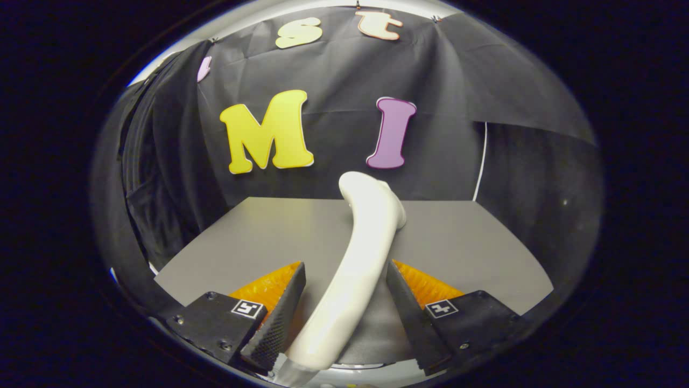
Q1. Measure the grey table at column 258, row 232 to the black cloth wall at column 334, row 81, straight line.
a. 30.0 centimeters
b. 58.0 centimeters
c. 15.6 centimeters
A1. b

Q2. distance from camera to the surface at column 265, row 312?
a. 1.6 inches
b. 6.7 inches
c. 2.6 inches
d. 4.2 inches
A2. c

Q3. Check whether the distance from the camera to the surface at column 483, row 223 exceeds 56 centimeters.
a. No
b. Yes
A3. a

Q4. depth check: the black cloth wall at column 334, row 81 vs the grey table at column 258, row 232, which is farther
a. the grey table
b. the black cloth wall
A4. b

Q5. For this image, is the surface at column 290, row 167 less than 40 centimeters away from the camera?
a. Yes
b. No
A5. b

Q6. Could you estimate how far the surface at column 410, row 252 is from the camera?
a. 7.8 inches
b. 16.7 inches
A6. a

